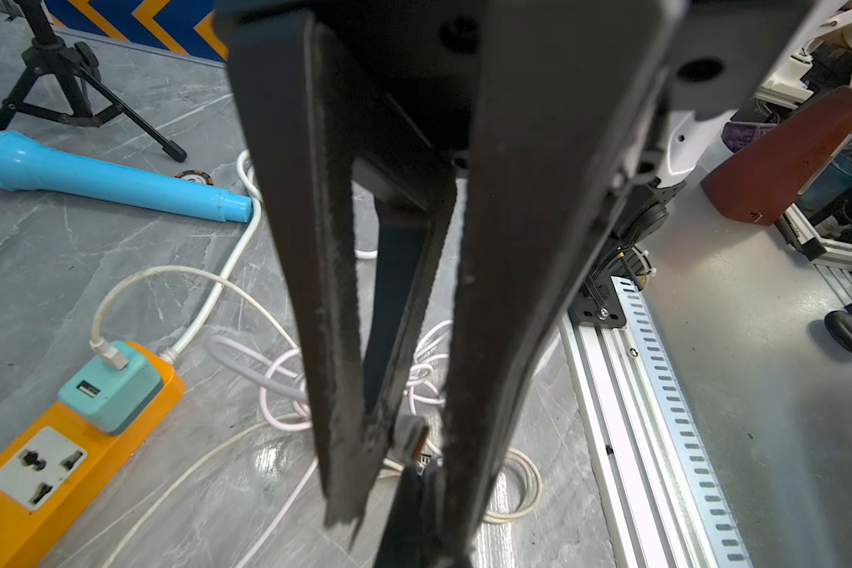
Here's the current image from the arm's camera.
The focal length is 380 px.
fingertips to the teal charger seen at x=109, y=393 - 22.3 cm
